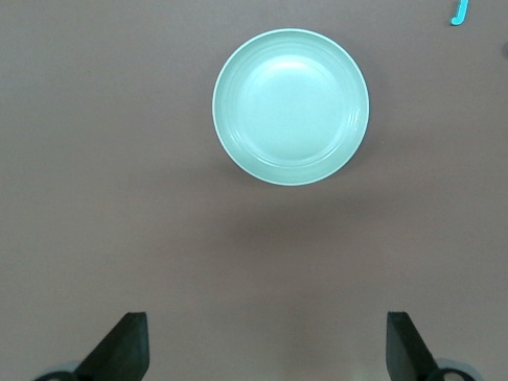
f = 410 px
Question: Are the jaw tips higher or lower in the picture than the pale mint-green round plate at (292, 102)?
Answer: Lower

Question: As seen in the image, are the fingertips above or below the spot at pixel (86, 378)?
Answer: Above

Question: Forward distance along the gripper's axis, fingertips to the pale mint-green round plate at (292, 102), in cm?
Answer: 37.4 cm

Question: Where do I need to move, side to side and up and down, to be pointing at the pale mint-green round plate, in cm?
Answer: Right 0.7 cm, then up 11.4 cm

